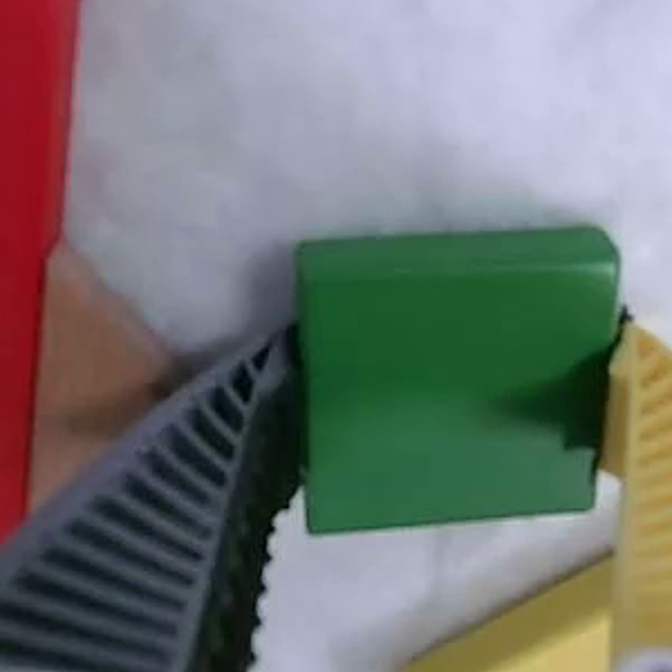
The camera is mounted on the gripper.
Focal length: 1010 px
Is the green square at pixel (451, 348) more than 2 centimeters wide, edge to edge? yes
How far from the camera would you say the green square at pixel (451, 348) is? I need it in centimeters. 10.7 centimeters
